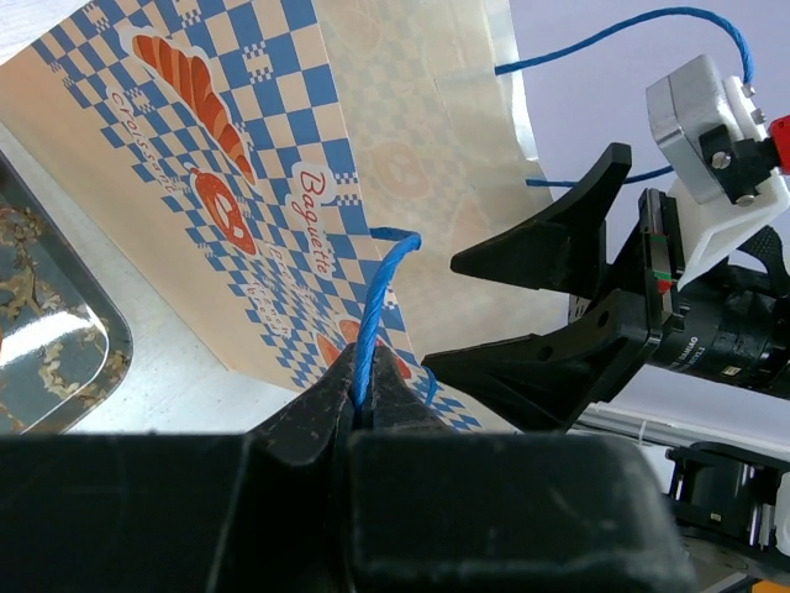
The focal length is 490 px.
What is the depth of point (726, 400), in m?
0.721
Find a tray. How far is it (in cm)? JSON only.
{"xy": [67, 339], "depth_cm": 34.5}
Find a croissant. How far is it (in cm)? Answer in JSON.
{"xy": [182, 71], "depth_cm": 18.4}
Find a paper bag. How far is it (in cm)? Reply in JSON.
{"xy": [185, 117], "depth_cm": 20.3}
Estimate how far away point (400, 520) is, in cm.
3.1
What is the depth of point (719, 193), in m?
0.180
